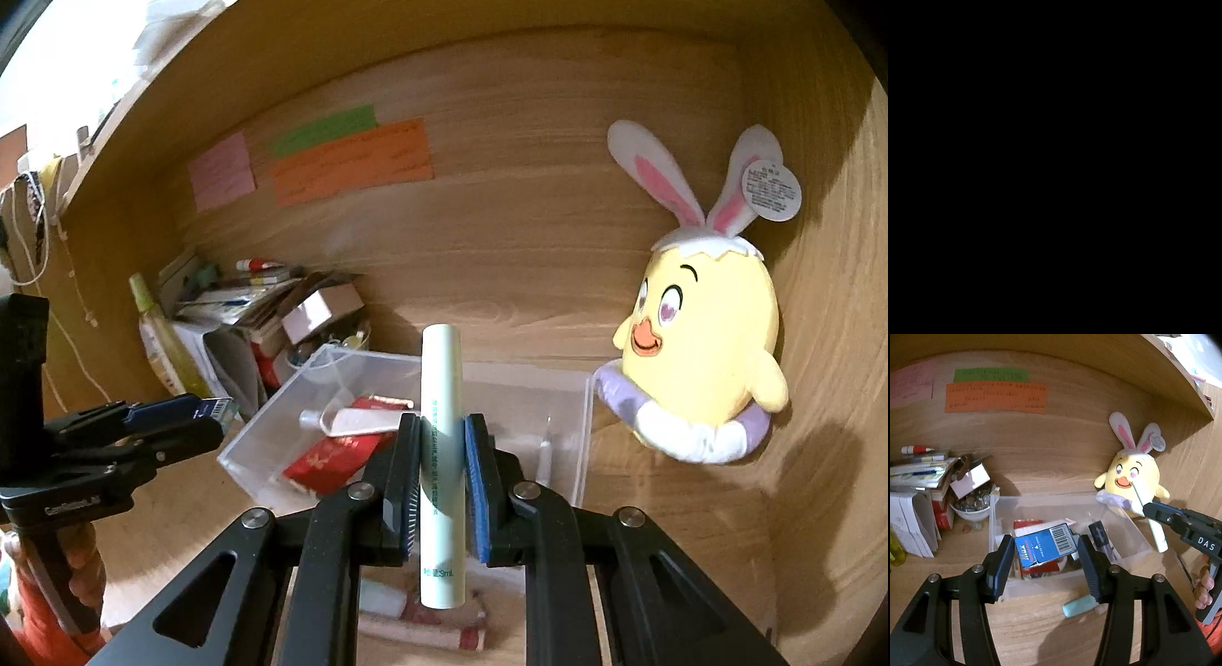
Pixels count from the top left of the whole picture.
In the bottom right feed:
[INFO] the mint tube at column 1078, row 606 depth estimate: 7.6 in
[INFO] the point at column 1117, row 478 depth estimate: 14.6 in
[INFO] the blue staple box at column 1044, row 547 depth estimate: 4.7 in
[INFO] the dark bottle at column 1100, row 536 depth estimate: 10.5 in
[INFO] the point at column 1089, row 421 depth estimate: 13.4 in
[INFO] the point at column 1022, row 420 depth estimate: 11.3 in
